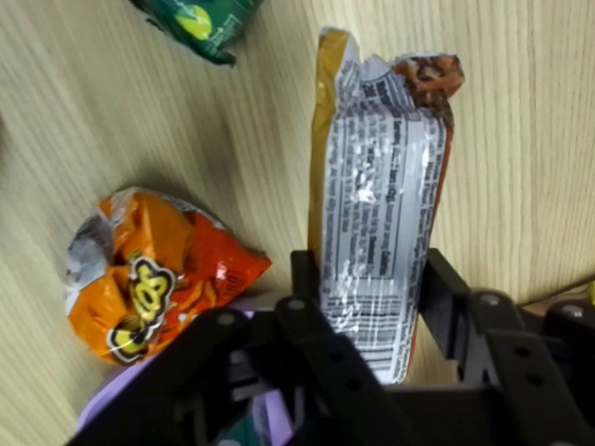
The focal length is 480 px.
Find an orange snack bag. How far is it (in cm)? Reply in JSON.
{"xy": [152, 280], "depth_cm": 20.7}
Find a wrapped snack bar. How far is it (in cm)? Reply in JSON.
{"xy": [379, 176], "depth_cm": 13.8}
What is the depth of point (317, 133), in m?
0.145
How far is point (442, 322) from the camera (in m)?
0.140
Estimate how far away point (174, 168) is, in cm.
24.6
